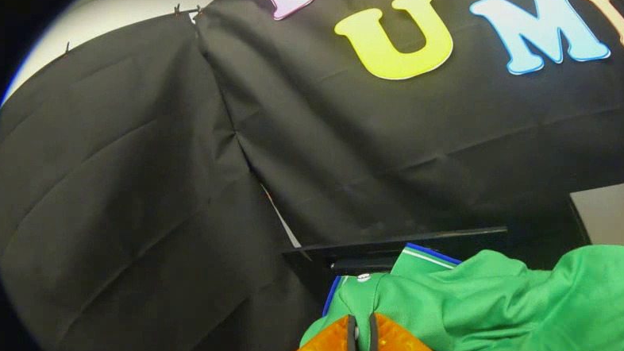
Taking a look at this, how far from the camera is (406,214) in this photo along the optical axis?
0.770m

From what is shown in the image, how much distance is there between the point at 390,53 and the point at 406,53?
0.049 m

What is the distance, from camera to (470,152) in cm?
63.2

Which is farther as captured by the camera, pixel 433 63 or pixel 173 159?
pixel 173 159

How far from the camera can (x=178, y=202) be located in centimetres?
70.9

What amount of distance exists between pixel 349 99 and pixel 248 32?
1.644 feet

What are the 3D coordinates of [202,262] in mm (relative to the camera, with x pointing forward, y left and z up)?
(694, 344, -279)

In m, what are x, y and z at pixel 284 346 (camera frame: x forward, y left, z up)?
(0.720, 0.135, -0.666)

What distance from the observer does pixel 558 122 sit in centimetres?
46.1

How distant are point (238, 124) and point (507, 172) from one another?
34.72 inches

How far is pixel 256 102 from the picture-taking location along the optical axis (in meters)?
0.838

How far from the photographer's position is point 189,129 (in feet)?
2.621

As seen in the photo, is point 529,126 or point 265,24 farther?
point 265,24

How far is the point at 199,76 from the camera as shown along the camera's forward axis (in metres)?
0.864

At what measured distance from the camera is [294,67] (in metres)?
0.781

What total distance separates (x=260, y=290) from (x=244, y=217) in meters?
0.274

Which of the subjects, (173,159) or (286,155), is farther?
(286,155)
